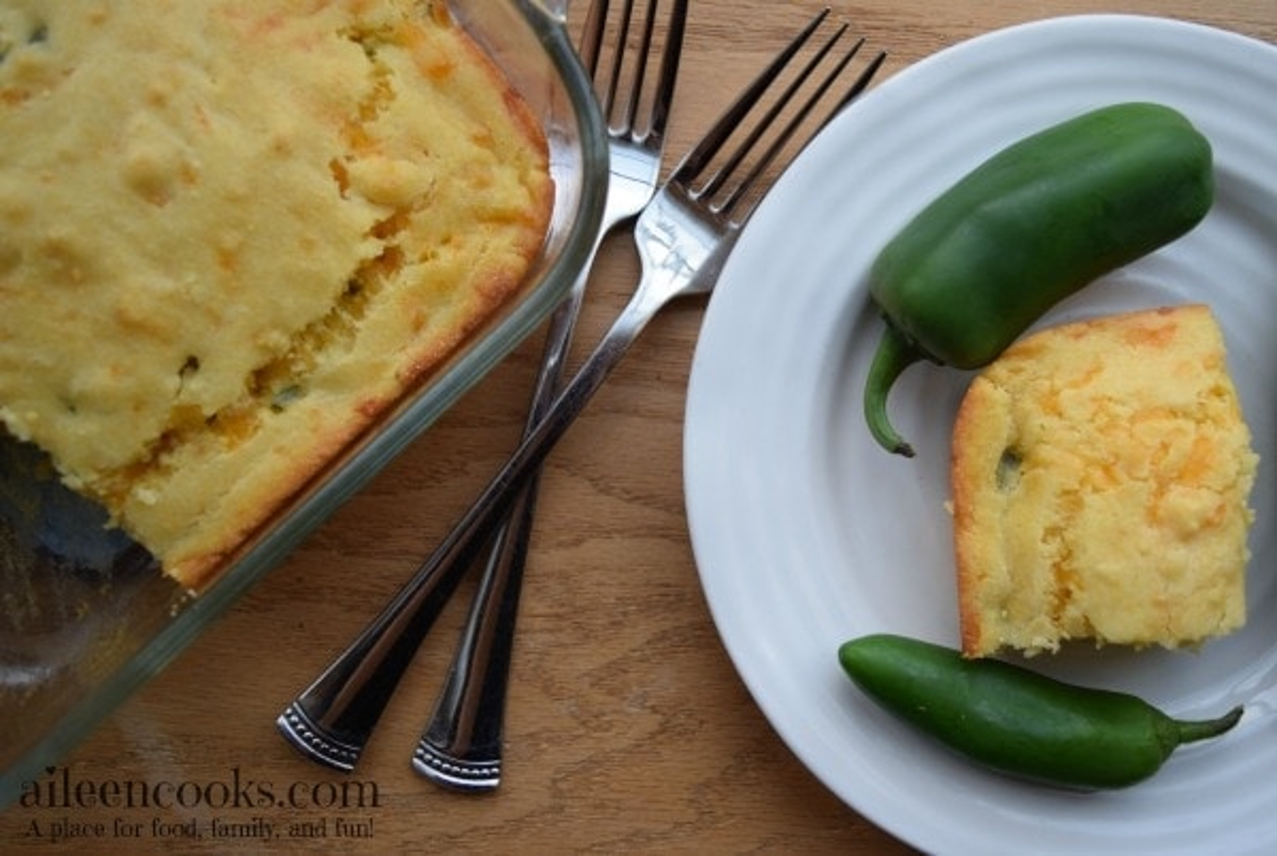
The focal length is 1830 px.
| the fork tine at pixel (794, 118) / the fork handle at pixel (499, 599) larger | the fork handle |
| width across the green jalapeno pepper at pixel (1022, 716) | 0.020 meters |
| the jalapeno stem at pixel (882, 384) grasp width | 0.005 meters |
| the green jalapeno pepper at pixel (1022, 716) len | 0.079 meters |
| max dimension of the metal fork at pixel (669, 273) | 0.191 meters |
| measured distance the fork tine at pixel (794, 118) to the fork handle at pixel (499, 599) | 0.121 meters |
